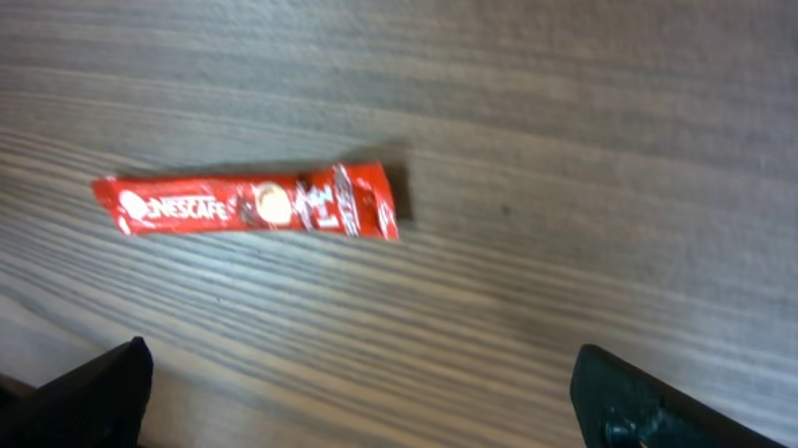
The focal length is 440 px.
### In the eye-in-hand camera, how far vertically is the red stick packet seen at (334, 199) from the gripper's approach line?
0.1 cm up.

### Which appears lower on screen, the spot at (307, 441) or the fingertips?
The spot at (307, 441).

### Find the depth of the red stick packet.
~17.3 cm.

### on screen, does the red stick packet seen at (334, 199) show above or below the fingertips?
Above.

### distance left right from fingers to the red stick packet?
1.1 cm left.

